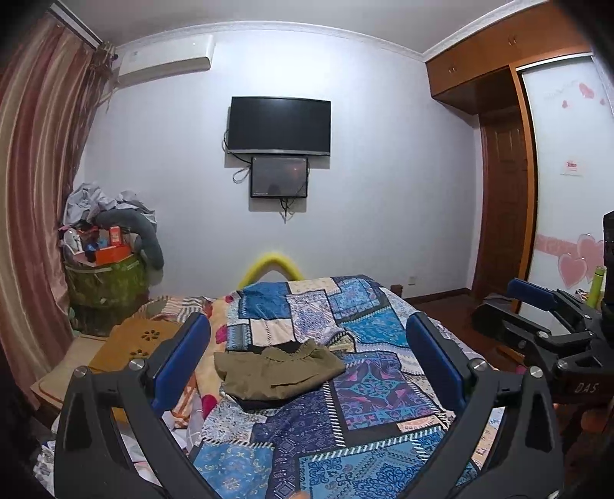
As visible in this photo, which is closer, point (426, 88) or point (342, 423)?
point (342, 423)

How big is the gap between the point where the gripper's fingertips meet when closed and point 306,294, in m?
0.870

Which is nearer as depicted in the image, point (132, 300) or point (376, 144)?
point (132, 300)

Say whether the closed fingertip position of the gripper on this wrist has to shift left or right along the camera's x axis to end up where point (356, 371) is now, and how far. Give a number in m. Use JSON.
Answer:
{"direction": "right", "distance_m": 0.118}

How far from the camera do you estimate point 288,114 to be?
148.2 cm

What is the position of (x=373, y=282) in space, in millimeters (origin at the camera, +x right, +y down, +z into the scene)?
(296, 157, 1032)

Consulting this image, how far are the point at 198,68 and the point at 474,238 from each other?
3114 millimetres

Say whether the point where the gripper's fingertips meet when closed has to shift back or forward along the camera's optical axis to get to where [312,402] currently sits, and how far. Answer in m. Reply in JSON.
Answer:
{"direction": "forward", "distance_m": 0.288}

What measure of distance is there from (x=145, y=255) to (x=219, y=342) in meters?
1.174

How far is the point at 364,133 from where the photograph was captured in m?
1.690

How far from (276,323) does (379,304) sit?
414mm

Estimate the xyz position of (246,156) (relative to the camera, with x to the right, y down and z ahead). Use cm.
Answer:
(-44.0, -65.2, 155.5)

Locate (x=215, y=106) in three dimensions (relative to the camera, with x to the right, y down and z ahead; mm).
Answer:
(-691, -1047, 1422)

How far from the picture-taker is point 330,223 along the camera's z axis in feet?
5.840

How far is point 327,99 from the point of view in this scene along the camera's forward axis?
1572 millimetres

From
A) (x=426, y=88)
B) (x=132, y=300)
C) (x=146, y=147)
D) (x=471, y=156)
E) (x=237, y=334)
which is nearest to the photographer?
(x=237, y=334)

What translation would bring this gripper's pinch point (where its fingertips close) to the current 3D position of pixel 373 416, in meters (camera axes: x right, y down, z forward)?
(0.120, 0.275, 0.210)

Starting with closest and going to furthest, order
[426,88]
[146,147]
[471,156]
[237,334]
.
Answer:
[237,334]
[146,147]
[426,88]
[471,156]

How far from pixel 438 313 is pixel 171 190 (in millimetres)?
2476

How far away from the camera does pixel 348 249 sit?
6.087ft

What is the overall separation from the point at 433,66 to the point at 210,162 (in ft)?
7.374

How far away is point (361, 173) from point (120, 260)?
1.838 m

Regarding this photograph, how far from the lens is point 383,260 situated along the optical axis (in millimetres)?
1946

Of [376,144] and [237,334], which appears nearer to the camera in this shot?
[237,334]

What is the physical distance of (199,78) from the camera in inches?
52.65

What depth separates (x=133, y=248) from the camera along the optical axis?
51.30 inches

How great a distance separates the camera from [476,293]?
2.098m
